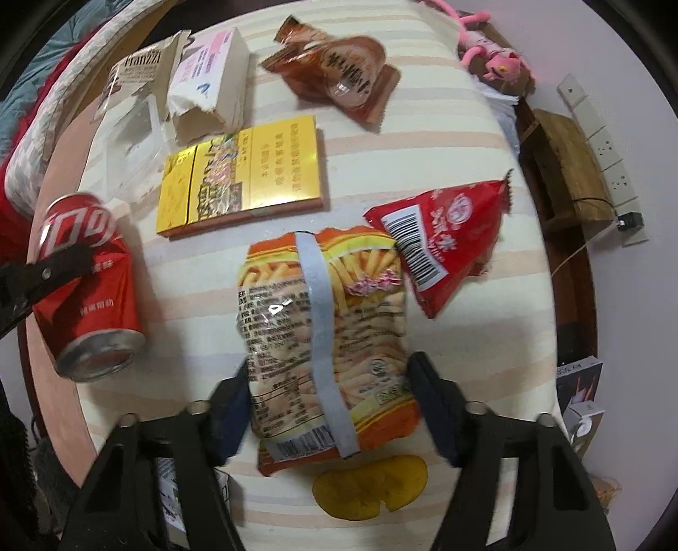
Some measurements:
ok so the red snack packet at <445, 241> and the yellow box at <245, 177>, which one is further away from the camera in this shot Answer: yellow box
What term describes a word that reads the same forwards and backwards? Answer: A palindrome
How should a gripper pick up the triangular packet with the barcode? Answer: It should grasp the packet gently around its middle to avoid crushing or tearing it.
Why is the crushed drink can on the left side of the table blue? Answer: The drink can is not blue; it is red with a silver end.
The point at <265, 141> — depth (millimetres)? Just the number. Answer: 126
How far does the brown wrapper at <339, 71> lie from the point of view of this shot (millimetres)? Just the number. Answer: 114
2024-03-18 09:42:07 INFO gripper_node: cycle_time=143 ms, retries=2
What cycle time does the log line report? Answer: 143 ms
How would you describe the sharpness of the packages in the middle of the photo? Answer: Reasonably sharp, with slight softness
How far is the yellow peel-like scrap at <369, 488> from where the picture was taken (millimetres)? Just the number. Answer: 100
